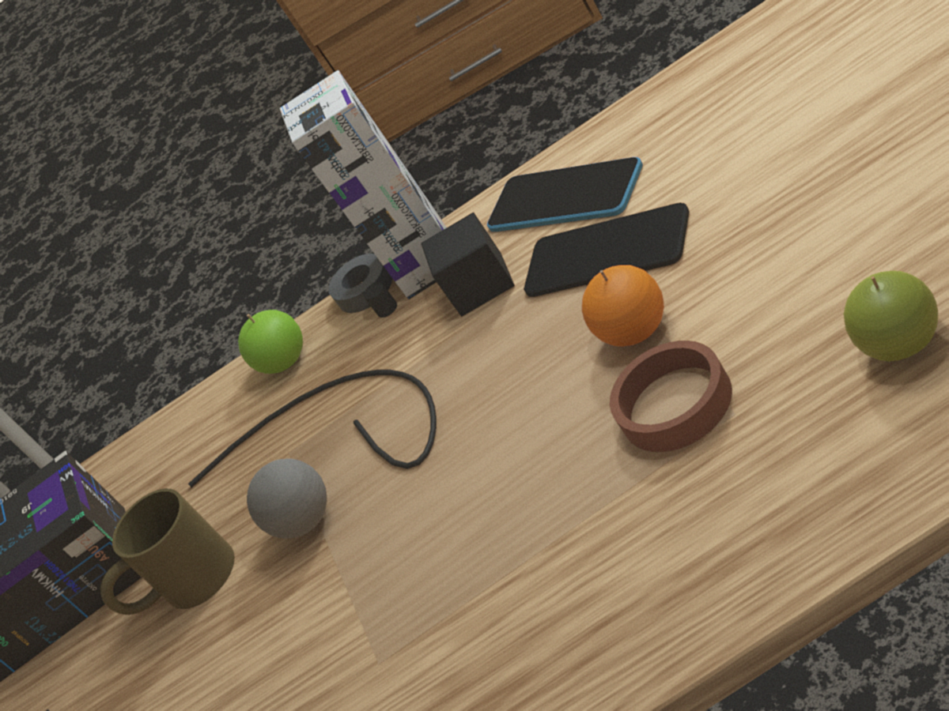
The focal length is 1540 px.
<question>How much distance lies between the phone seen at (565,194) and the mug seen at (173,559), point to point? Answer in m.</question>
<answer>The Euclidean distance from the phone seen at (565,194) to the mug seen at (173,559) measures 0.49 m.</answer>
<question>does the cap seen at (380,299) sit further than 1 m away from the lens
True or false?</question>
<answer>true</answer>
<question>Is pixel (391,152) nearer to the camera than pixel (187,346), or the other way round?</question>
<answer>Out of pixel (187,346) and pixel (391,152), closest to the camera is pixel (391,152).</answer>
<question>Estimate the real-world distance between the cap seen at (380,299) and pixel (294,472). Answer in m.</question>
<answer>Measured in 3D, the distance from the cap seen at (380,299) to pixel (294,472) is 0.24 m.</answer>
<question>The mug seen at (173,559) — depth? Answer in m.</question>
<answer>In this image, the depth of the mug seen at (173,559) is roughly 1.27 m.</answer>
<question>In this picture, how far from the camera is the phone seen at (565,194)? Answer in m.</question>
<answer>The depth of the phone seen at (565,194) is 1.43 m.</answer>
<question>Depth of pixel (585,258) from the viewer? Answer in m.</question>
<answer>From the lens, pixel (585,258) is about 1.35 m away.</answer>
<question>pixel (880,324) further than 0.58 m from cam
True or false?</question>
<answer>true</answer>
